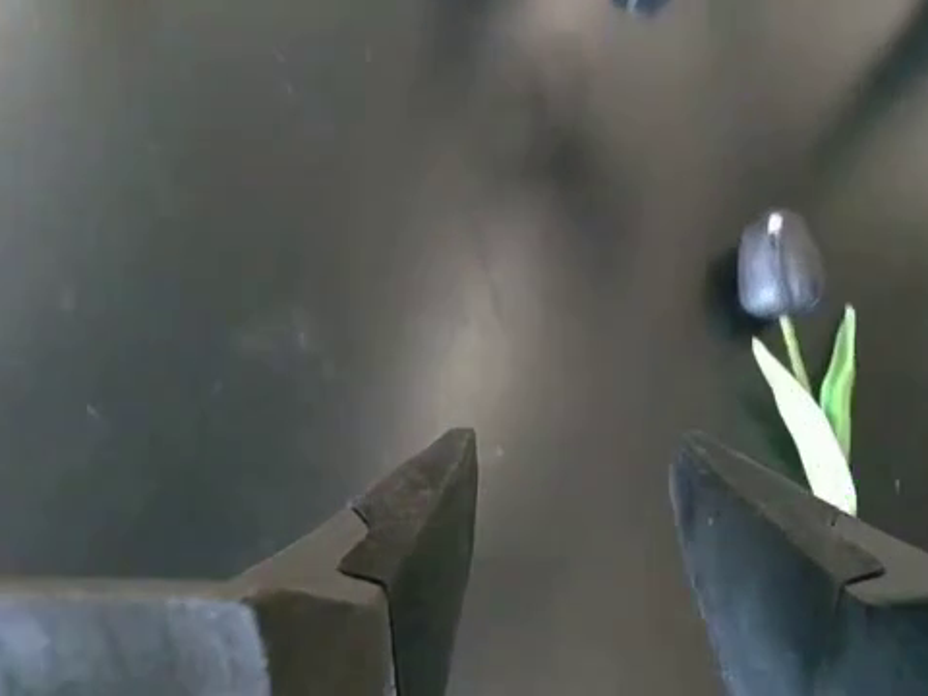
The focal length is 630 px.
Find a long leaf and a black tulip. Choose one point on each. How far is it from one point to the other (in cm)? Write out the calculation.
Long leaf: pixel (801, 414), depth ~ 26.2 cm
Black tulip: pixel (780, 258), depth ~ 26.5 cm
Gap in the image plane ~ 6.7 cm
Depth gap = 26.5 - 26.2 = 0.3 cm
Straight-line distance = sqrt(gap in the image plane**2 + depth gap**2) = sqrt(6.7**2 + 0.3**2) = 6.7 cm
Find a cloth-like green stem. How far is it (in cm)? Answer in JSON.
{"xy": [783, 319], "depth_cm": 29.1}
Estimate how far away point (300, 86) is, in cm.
28.8
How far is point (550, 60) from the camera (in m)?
0.319
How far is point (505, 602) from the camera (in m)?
0.233
